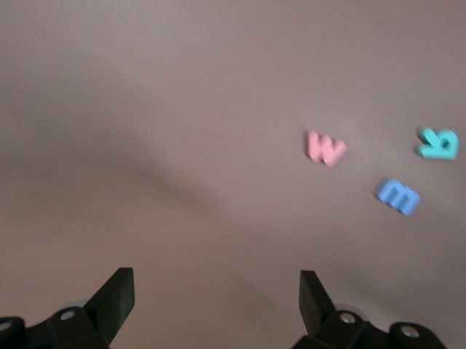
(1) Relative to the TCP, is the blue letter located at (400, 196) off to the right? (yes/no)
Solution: Yes
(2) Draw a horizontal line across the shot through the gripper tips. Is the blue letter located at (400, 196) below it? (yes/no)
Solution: No
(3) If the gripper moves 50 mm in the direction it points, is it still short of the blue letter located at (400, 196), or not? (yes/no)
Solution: Yes
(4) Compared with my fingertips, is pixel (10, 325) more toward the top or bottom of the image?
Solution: Bottom
